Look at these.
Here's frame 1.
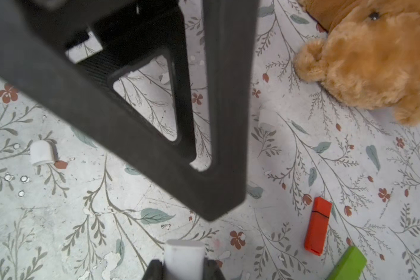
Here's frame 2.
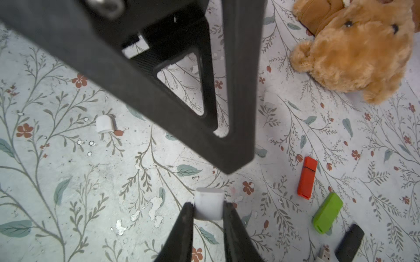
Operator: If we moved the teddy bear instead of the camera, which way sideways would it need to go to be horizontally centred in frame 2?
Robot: left
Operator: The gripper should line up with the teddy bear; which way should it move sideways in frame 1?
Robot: right
